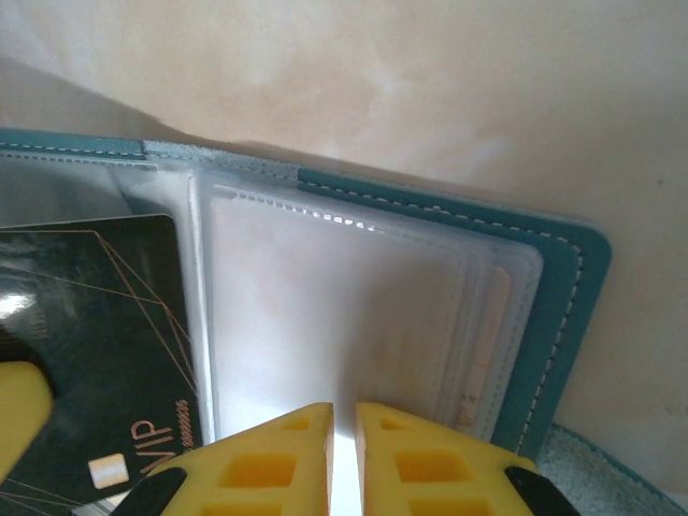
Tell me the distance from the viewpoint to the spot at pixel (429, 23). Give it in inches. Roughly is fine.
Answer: 3 inches
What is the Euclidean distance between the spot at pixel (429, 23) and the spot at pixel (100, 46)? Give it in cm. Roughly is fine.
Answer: 8 centimeters
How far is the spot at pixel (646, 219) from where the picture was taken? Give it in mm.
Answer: 64 millimeters
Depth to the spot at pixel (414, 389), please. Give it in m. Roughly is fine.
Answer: 0.09 meters
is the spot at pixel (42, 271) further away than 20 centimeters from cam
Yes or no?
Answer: no
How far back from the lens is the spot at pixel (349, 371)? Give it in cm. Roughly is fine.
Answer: 9 centimeters
